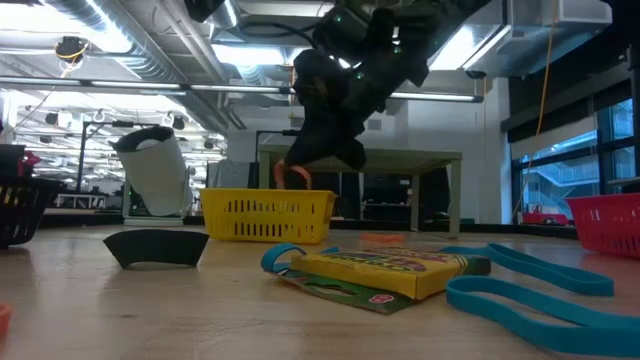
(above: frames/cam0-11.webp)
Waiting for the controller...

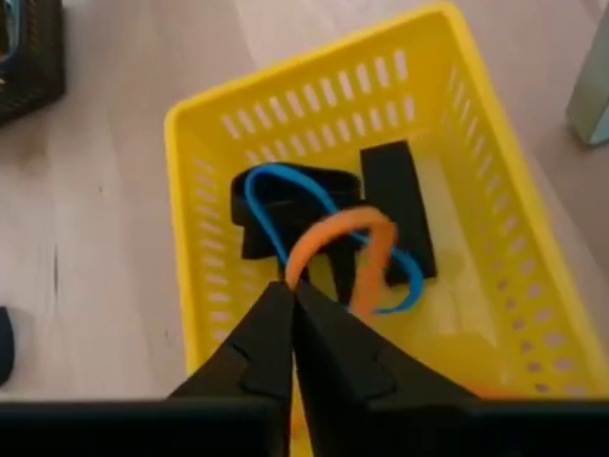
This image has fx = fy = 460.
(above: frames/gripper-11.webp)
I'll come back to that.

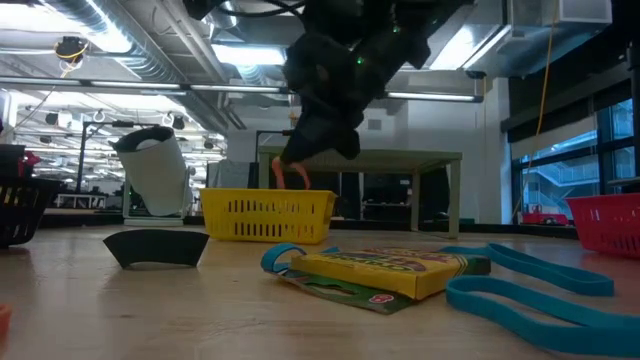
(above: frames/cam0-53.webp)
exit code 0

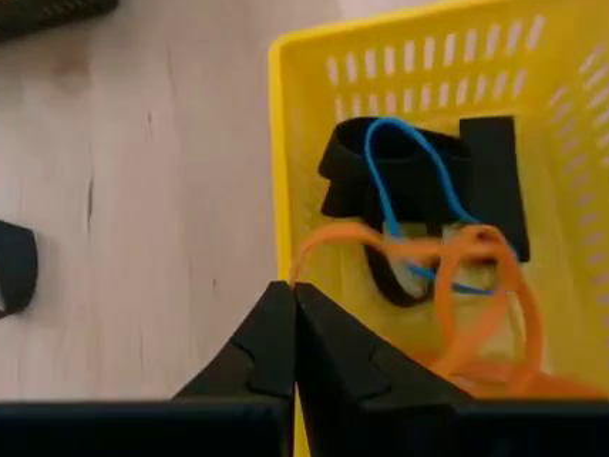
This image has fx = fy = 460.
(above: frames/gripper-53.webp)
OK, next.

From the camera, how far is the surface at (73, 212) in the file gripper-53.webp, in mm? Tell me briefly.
Estimated at 229mm.
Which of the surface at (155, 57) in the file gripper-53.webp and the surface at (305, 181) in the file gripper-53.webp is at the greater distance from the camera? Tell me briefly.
Farther: the surface at (155, 57) in the file gripper-53.webp
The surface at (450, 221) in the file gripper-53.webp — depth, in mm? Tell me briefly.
175mm.
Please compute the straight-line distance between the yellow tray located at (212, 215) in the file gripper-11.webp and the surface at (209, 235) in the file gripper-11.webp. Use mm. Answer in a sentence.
They're about 9mm apart.
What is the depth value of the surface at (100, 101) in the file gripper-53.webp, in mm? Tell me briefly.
Looks like 245mm.
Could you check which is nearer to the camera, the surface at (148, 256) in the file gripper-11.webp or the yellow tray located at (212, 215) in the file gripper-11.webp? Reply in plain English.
The yellow tray located at (212, 215) in the file gripper-11.webp, it seems.
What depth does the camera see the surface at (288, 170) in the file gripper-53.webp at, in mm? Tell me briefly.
Roughly 155mm.
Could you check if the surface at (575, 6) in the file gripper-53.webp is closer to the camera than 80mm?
No.
